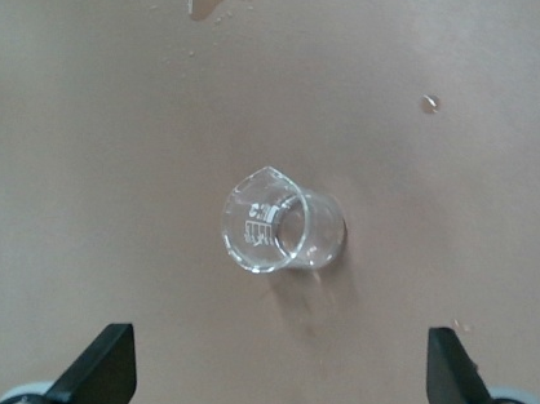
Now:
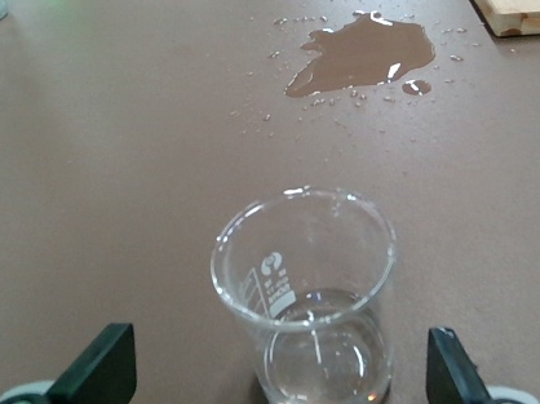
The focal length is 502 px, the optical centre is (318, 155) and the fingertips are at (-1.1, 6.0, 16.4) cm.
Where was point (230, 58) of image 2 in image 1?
out of view
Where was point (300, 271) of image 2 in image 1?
[273, 196]
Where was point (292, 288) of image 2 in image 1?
[273, 204]
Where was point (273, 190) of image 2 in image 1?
[227, 127]
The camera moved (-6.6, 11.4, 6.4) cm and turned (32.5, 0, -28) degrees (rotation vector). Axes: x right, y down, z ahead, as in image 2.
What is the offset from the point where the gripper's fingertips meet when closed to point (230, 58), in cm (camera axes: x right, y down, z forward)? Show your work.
In image 1: out of view, so can't triangulate
Depth by eye ≈ 36.4 cm
Right of the camera = (x - centre x) × depth / focal length = (230 - 318) × 36.4 / 502 = -6.4 cm
Down from the camera = (y - centre y) × depth / focal length = (58 - 155) × 36.4 / 502 = -7.0 cm
From the fingertips = (right, down, depth) - fingertips = (-6.4, -7.0, 36.4) - (-1.1, 6.0, 16.4) = (-5.3, -13.0, 20.0) cm
Would the fingertips close on that exact spot? no
